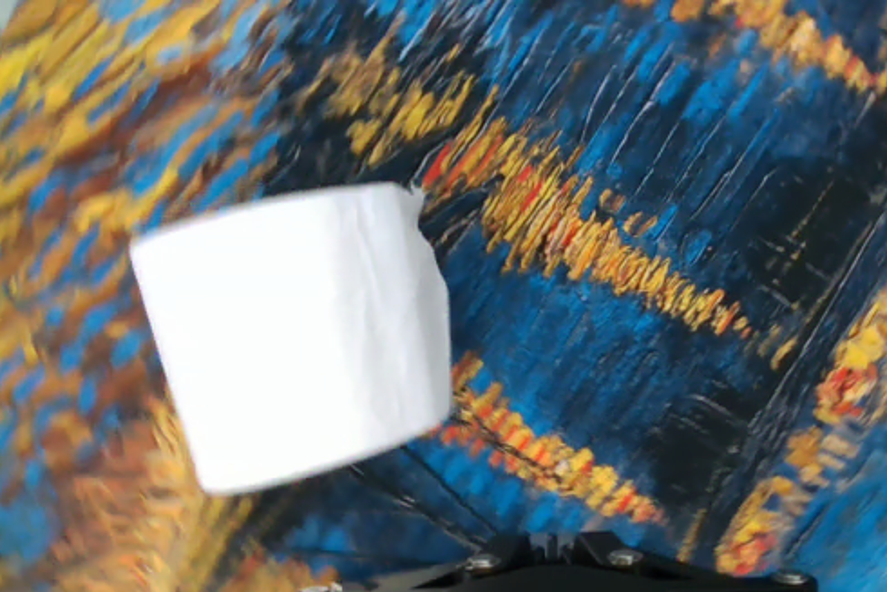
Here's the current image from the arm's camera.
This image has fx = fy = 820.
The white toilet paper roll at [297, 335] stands 10.5 cm high.
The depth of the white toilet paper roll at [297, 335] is 33.3 cm.
